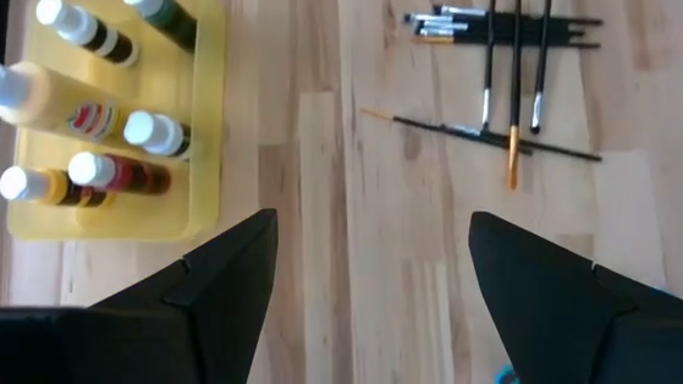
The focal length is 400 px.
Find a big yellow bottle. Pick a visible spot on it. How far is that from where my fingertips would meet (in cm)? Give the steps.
Where the fingertips would meet: pixel (376, 236), depth ≈ 11.0 cm
Big yellow bottle: pixel (45, 102), depth ≈ 29.1 cm
Forward = object depth - fingertip depth = 29.1 - 11.0 = 18.1 cm
Right of the fingertips ≈ -22.8 cm
Down from the fingertips ≈ -6.7 cm
Distance = √(forward² + right² + down²) = √(18.1² + (-22.8)² + (-6.7)²) = 29.9 cm
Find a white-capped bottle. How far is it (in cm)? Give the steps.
Location: (83, 29)
Edges: (79, 46), (94, 16)
Size in pixels = √((94 - 79)² + (46 - 16)²) = 34 px
Actual size ≈ 3.1 cm
Depth = focal length · actual size / size in pixels = 400 · 3.1 / 34 = 36.5 cm
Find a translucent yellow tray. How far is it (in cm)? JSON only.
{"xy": [172, 82], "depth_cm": 42.7}
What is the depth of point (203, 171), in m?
0.364
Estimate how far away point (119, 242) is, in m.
0.413
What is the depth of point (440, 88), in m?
0.377
